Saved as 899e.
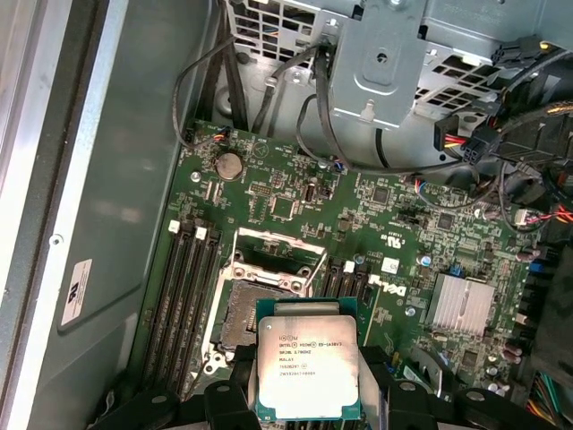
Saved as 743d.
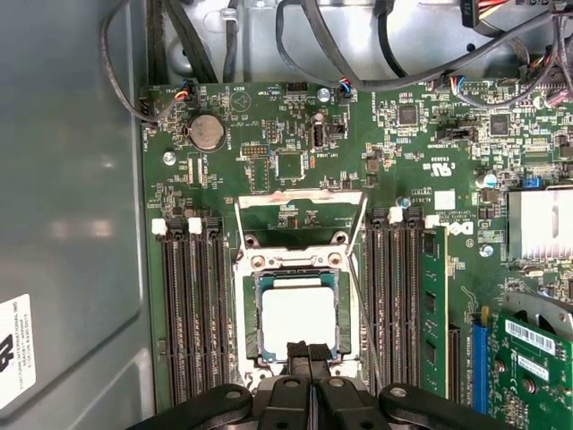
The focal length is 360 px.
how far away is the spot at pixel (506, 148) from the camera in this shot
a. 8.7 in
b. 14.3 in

a

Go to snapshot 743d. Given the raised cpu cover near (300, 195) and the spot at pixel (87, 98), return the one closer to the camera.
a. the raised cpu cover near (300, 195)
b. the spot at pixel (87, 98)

b

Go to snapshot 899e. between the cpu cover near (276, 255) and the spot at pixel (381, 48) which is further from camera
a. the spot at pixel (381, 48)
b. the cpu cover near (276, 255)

b

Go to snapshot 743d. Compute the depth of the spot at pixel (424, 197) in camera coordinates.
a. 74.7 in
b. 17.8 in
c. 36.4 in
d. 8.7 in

d

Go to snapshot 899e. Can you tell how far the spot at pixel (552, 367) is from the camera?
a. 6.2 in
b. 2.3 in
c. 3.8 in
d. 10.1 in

d

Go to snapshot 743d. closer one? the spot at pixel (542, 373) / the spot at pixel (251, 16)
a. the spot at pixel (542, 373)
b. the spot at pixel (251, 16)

a

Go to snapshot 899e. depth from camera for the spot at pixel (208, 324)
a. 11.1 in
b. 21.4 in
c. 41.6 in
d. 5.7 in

a

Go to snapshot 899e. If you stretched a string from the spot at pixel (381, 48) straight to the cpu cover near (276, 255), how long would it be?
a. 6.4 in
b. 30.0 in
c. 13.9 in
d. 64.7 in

a

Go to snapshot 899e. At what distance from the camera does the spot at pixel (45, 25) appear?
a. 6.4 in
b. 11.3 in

b

